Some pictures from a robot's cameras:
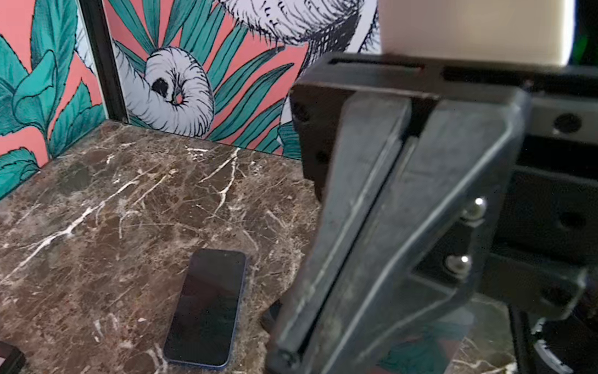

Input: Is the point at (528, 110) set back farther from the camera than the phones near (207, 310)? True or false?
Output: false
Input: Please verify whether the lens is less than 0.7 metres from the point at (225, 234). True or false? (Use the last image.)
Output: true
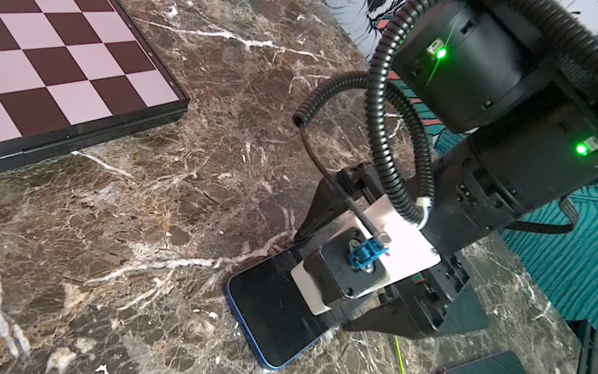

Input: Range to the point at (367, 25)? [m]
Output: The scene depth at the point at (367, 25) is 0.768 metres.
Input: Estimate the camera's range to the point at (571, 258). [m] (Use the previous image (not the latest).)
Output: The depth of the point at (571, 258) is 0.124 metres.
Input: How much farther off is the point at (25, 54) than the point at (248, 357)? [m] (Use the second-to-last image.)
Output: Depth-wise, the point at (25, 54) exceeds the point at (248, 357) by 0.209 metres.
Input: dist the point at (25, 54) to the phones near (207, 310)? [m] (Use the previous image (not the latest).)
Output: The Euclidean distance from the point at (25, 54) to the phones near (207, 310) measures 0.521 metres.
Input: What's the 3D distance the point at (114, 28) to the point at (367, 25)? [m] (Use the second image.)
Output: The Euclidean distance from the point at (114, 28) to the point at (367, 25) measures 0.566 metres.
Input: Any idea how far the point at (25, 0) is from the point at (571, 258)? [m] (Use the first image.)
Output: As the crow flies, the point at (25, 0) to the point at (571, 258) is 0.746 metres.
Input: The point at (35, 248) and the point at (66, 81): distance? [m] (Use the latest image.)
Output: Measured in 3D, the distance from the point at (35, 248) to the point at (66, 81) is 0.113 metres.
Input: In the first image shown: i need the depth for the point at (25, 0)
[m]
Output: Measured from the camera, the point at (25, 0) is 0.562 metres away.
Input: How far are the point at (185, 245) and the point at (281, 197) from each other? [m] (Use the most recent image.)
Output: Taking depth into account, the point at (185, 245) and the point at (281, 197) are 0.122 metres apart.
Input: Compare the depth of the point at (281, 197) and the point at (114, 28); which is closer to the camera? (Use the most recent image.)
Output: Of the point at (281, 197) and the point at (114, 28), the one in front from the camera's view is the point at (114, 28).
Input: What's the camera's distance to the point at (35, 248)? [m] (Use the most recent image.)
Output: The point at (35, 248) is at a depth of 0.200 metres.
